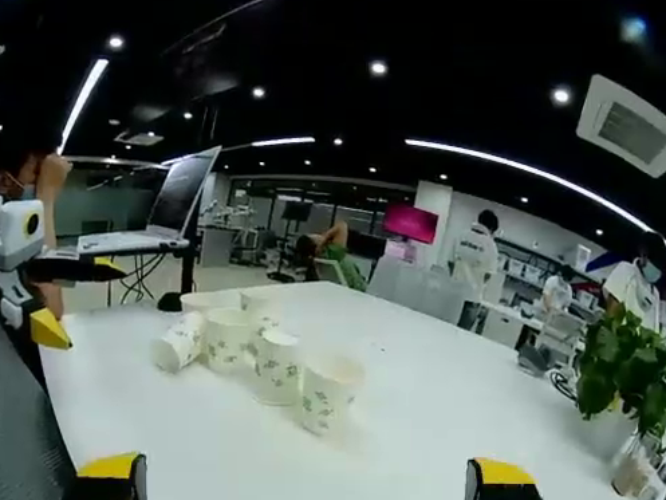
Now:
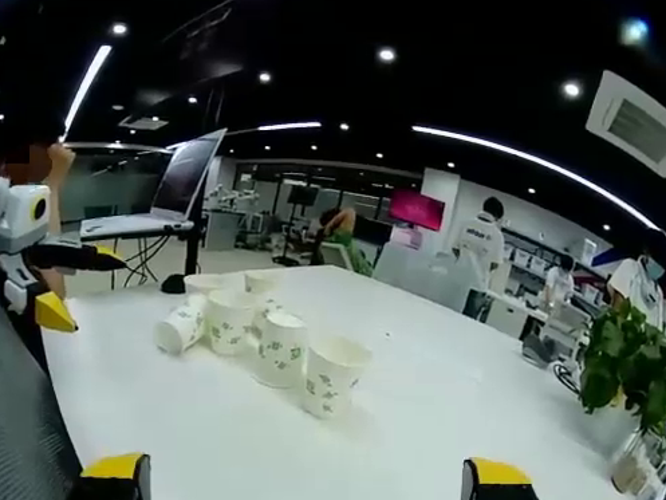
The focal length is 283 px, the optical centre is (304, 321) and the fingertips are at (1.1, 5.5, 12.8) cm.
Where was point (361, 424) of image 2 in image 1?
[358, 439]
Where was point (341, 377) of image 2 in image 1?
[337, 394]
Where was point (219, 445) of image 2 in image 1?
[216, 461]
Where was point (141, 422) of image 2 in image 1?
[139, 436]
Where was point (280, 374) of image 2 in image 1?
[277, 392]
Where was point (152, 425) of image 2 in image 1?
[149, 438]
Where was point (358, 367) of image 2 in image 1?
[354, 384]
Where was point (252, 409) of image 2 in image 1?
[249, 426]
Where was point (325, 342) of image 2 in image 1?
[320, 359]
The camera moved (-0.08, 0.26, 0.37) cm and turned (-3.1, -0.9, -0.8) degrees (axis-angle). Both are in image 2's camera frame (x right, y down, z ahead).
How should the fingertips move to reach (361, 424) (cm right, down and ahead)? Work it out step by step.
In image 1: (358, 439)
Lens distortion: small
With the camera's turn undone = (358, 439) rotated by (3.1, 0.9, 0.8) degrees = (360, 422)
Disparity in y = 422 − 424 = -2 px, too small to triangulate
Depth ≈ 32.5 cm
Right of the camera ≈ 6.9 cm
Down from the camera ≈ 12.6 cm
From the fingertips = (right, down, depth) − fingertips = (6.9, 12.6, 32.5) − (1.1, 5.5, 12.8) = (5.8, 7.1, 19.7) cm
Between the fingers? no
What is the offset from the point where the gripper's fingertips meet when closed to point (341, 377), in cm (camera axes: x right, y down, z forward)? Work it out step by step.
In image 1: (337, 394)
Lens distortion: small
With the camera's turn undone = (337, 394) rotated by (3.1, 0.9, 0.8) degrees = (340, 378)
Disparity in x = 340 − 341 = -1 px, too small to triangulate
Depth ≈ 29.4 cm
Right of the camera ≈ 3.8 cm
Down from the camera ≈ 6.0 cm
From the fingertips = (right, down, depth) − fingertips = (3.8, 6.0, 29.4) − (1.1, 5.5, 12.8) = (2.7, 0.5, 16.6) cm
Between the fingers? no
